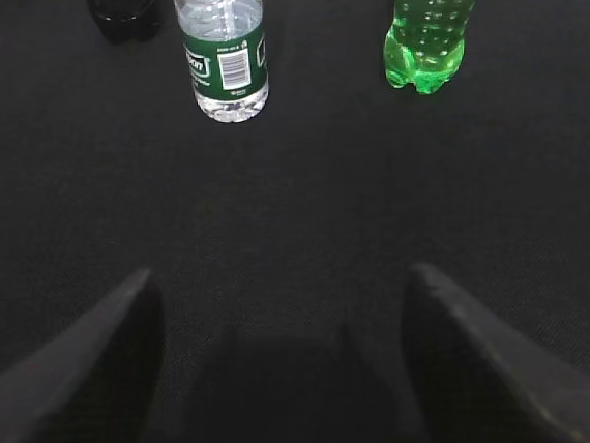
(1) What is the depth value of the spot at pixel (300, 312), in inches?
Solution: About 11.3 in.
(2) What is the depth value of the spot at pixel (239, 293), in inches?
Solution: About 11.5 in.
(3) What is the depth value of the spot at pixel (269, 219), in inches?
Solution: About 12.7 in.
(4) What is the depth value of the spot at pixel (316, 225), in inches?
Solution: About 12.6 in.
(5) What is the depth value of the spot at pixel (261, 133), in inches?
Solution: About 14.3 in.
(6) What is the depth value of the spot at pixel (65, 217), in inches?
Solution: About 12.7 in.
